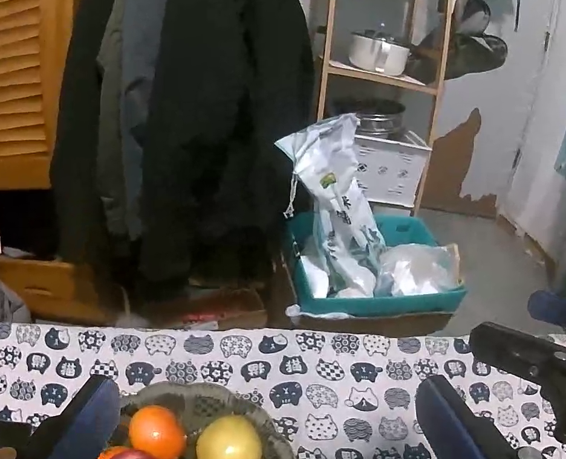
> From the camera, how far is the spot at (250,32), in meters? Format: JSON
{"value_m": 0.591}
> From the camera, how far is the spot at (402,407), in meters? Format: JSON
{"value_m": 0.437}
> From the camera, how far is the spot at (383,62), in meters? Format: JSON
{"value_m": 0.804}
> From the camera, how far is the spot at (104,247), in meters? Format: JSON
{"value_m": 0.679}
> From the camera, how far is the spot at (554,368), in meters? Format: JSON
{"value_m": 0.106}
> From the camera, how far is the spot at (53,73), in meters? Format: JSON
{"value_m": 0.569}
